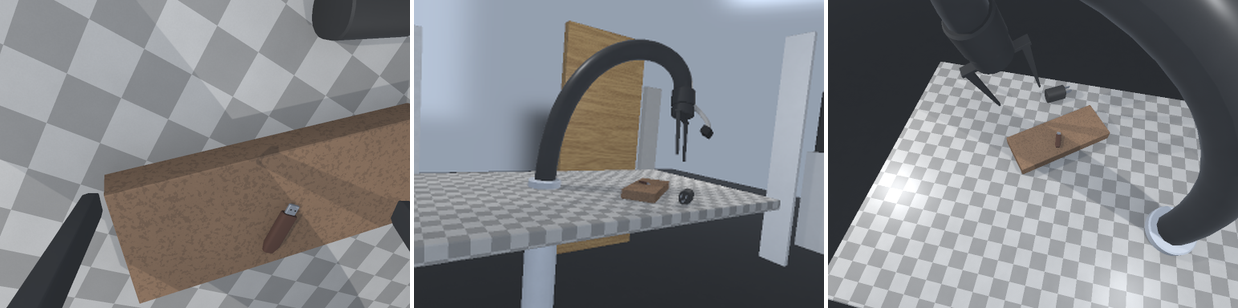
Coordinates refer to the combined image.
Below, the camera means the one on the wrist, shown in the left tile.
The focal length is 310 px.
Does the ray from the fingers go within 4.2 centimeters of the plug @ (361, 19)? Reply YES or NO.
NO
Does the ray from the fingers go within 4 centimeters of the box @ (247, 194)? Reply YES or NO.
NO
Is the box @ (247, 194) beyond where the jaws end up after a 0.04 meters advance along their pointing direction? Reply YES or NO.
YES
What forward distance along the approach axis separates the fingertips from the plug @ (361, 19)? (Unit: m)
0.098 meters more.
